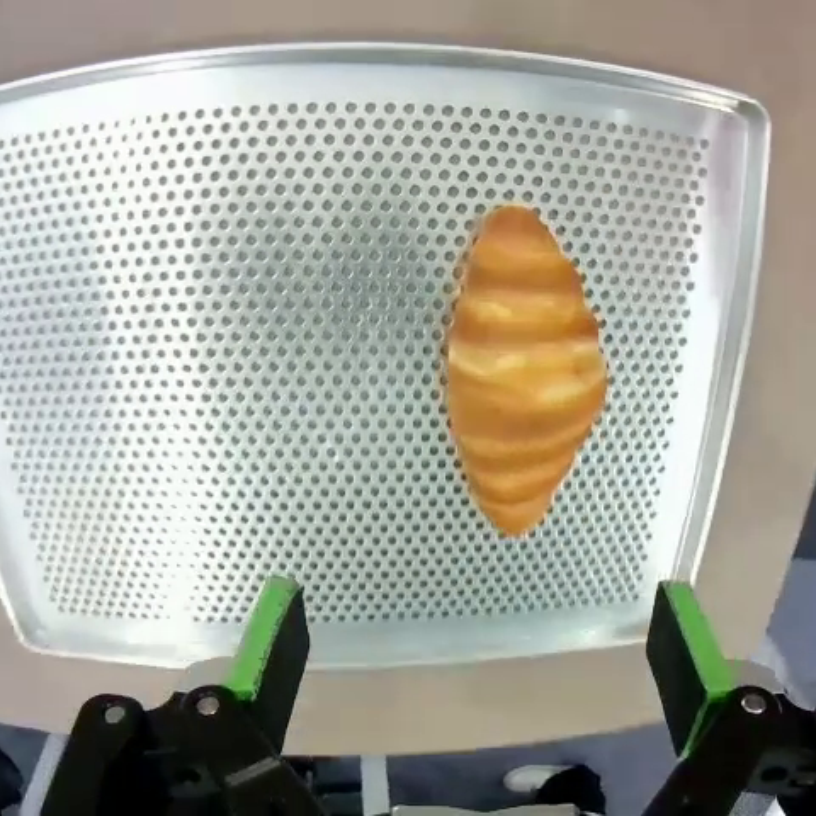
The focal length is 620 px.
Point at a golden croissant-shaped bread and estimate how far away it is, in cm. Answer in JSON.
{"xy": [527, 378], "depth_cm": 23.7}
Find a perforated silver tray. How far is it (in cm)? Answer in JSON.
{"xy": [201, 250], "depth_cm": 24.0}
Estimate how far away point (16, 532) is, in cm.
26.8
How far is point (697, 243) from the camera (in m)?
0.277
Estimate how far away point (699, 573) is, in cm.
35.2
